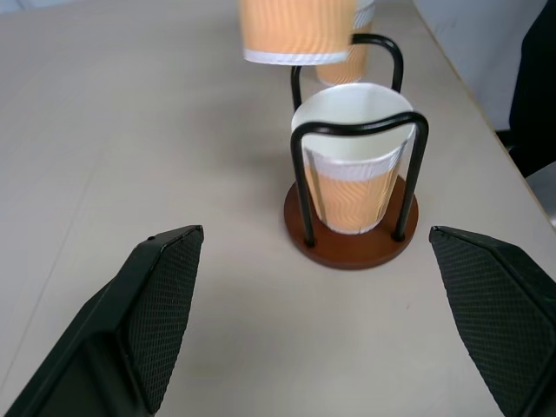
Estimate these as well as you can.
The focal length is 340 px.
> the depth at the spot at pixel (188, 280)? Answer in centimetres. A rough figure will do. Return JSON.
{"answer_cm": 9}
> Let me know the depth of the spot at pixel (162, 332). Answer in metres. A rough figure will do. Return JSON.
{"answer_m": 0.07}
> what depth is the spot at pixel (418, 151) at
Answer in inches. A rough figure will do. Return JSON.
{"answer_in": 7}
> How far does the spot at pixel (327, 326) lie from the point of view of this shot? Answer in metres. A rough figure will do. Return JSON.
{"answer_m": 0.23}
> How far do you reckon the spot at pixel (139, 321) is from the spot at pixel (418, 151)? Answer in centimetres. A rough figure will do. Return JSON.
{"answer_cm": 17}
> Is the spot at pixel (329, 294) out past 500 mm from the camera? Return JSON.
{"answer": false}
